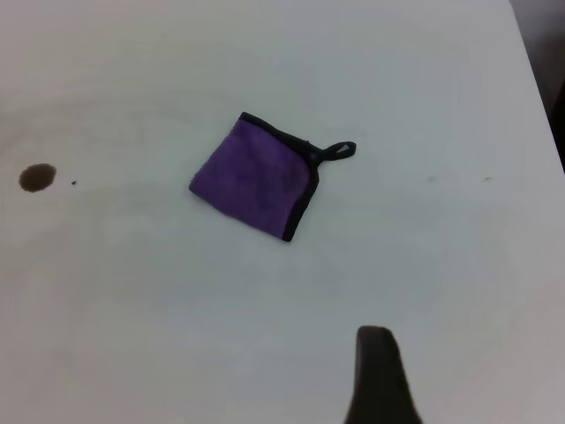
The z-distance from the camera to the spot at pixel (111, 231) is 52.6 centimeters.
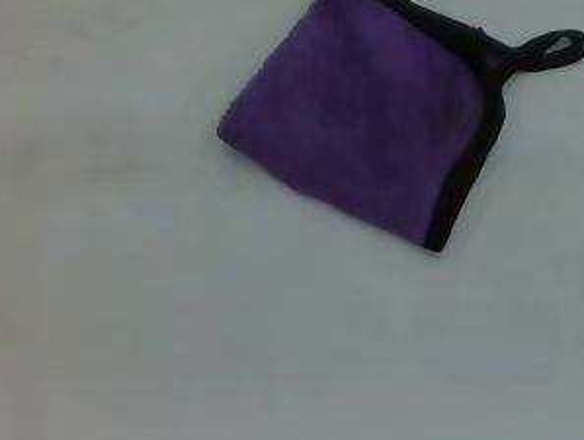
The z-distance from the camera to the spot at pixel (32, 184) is 55.1 centimeters.
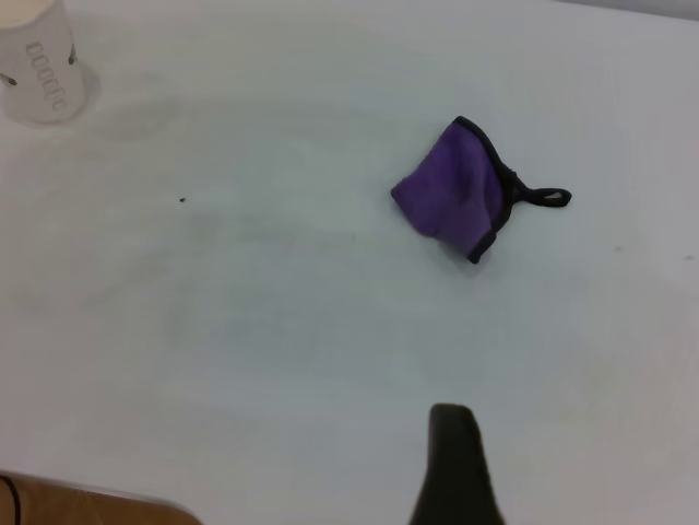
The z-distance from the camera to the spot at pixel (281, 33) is 68.5 centimeters.
